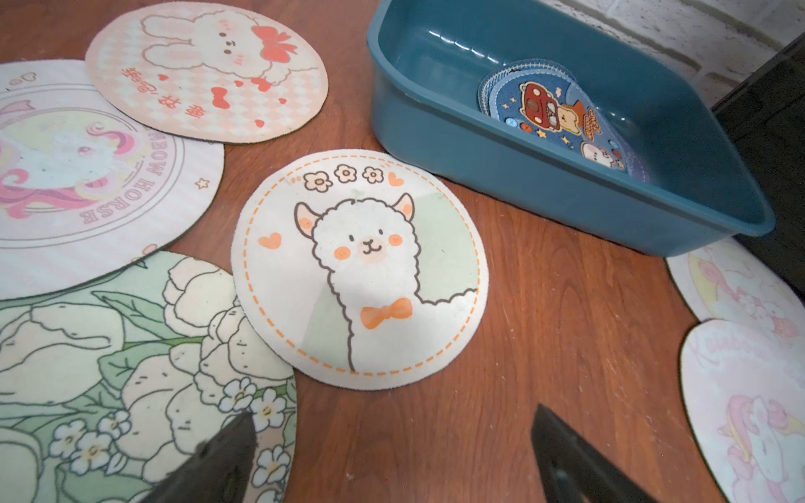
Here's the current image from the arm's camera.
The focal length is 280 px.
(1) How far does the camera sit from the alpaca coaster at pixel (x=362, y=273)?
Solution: 18.8 centimeters.
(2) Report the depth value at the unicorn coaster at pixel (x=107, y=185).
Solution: 17.1 centimeters.
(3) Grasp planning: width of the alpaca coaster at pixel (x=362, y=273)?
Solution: 17.1 centimeters.
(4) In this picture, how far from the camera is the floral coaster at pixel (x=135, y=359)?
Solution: 13.8 centimeters.
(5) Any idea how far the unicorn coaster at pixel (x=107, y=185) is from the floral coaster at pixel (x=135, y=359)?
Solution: 10.5 centimeters.
